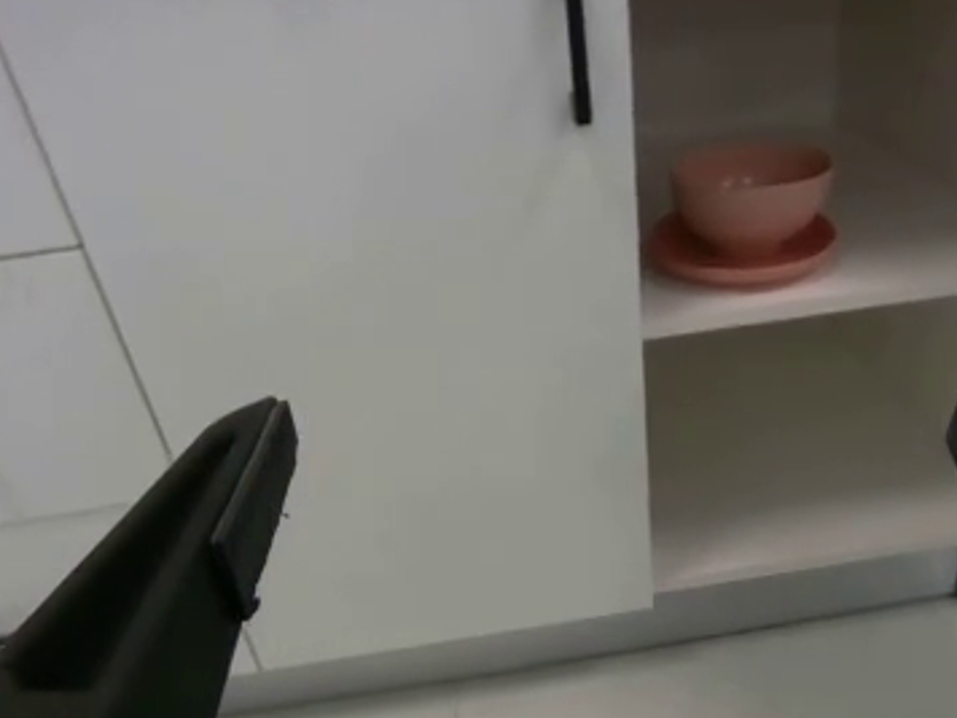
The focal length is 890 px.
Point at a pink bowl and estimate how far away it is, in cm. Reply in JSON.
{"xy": [732, 197], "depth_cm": 76.1}
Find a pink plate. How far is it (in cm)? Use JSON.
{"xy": [678, 251], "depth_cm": 80.8}
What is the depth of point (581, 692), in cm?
94.4
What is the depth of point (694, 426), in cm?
106.8
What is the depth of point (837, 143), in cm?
105.4
